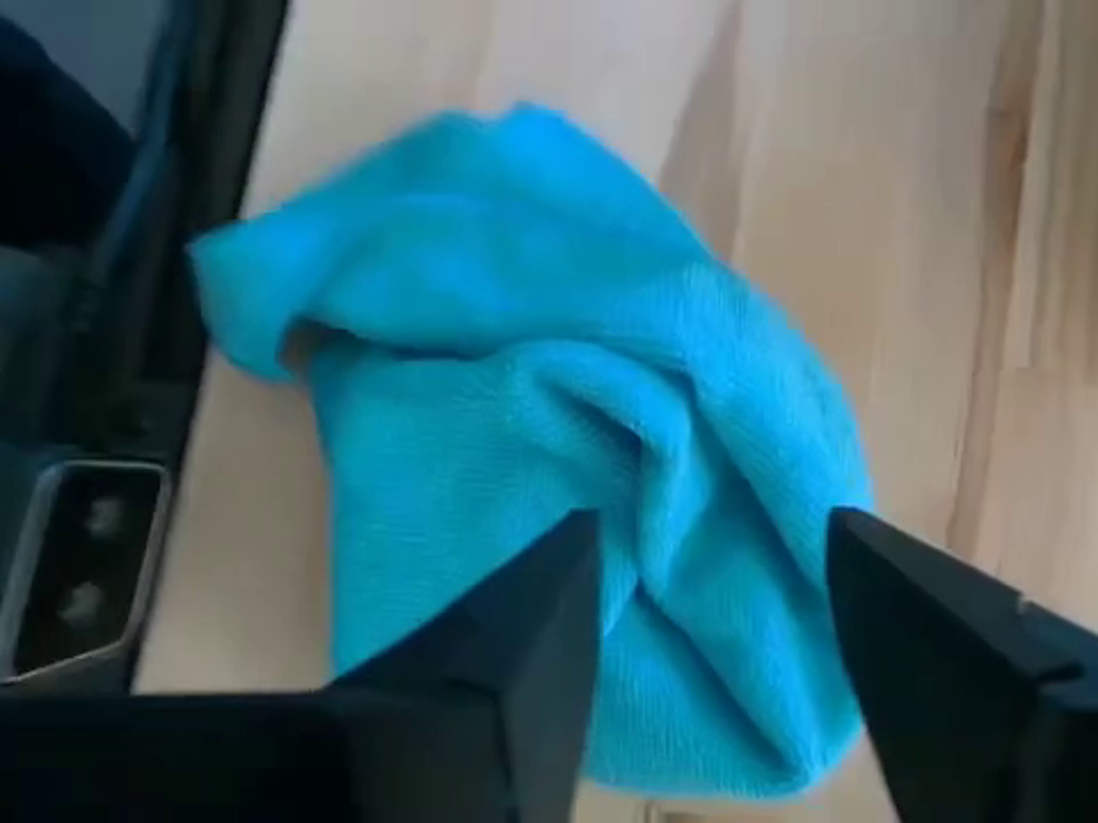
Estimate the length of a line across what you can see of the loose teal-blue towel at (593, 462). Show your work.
Actual span ≈ 13.0 cm
Endpoints: (333, 558), (834, 375)
Span in pixels = √((834 - 333)² + (558 - 375)²) = 533 px
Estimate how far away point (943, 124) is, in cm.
24.1
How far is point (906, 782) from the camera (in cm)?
8.1
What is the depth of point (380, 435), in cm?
16.8
